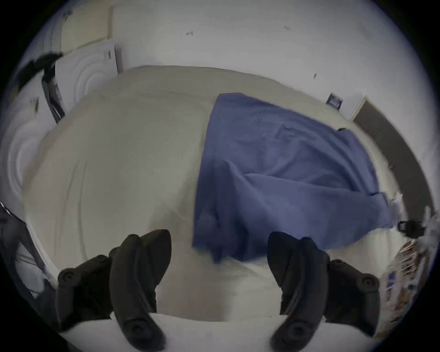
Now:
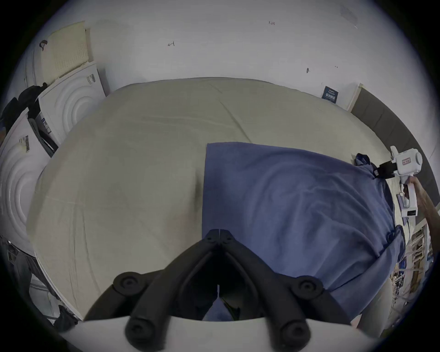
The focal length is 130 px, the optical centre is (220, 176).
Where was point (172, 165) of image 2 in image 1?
[178, 124]
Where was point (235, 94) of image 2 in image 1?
[241, 84]
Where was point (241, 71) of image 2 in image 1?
[251, 67]
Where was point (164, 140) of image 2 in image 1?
[174, 107]
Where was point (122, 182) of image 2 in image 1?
[130, 134]
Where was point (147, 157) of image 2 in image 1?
[156, 117]
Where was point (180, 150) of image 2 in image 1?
[187, 115]
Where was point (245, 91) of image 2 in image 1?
[251, 83]
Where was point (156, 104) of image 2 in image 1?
[168, 82]
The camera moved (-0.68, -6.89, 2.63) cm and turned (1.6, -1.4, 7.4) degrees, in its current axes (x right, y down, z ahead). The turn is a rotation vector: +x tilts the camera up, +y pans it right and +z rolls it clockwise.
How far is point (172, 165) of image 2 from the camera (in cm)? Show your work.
Same point in image 1: (178, 124)
Lens distortion: too large to triangulate
Depth by eye ≈ 22.7 cm
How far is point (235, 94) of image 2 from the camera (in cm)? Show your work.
Same point in image 1: (241, 84)
Lens distortion: too large to triangulate
Depth by eye ≈ 45.8 cm
